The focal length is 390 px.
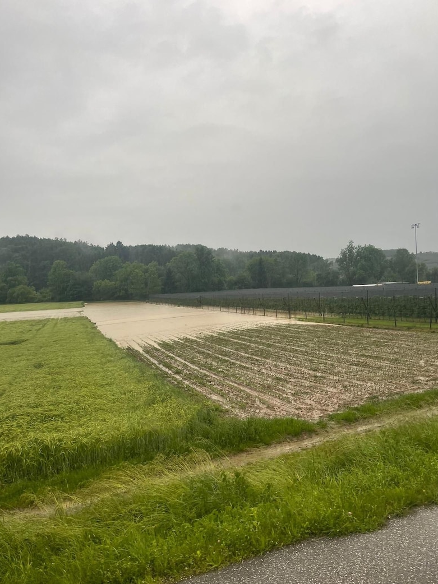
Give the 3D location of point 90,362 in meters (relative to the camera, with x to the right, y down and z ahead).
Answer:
(-5.70, 3.14, 17.41)

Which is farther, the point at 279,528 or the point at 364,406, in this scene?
the point at 364,406

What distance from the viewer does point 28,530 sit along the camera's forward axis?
14.3 ft

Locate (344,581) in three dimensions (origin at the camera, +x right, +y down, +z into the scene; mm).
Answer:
(996, 2299, 3107)

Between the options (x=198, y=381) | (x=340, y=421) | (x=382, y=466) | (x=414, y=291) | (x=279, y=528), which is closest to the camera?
(x=279, y=528)

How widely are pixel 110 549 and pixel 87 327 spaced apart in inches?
1447

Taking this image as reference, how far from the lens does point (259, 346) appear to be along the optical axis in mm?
21615

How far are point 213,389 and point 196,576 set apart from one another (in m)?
9.39

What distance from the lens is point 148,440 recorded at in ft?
25.8

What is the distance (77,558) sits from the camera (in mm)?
3768

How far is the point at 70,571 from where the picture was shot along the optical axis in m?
3.59

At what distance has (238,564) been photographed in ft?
11.3

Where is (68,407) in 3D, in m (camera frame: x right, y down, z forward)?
(-3.85, 2.97, 10.02)

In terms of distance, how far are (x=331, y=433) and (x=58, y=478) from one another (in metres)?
5.24

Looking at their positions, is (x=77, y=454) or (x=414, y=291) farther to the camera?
(x=414, y=291)

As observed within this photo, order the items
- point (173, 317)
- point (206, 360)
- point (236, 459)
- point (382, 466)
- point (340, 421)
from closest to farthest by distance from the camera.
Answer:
point (382, 466) → point (236, 459) → point (340, 421) → point (206, 360) → point (173, 317)

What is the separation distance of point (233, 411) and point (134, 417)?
2559 mm

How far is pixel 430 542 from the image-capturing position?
349cm

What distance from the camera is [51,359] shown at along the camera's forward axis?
60.7 feet

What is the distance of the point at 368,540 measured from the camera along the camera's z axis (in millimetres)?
3617

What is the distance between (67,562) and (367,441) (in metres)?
4.45

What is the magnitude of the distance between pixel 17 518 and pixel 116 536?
165 centimetres

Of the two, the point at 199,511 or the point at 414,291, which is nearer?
the point at 199,511
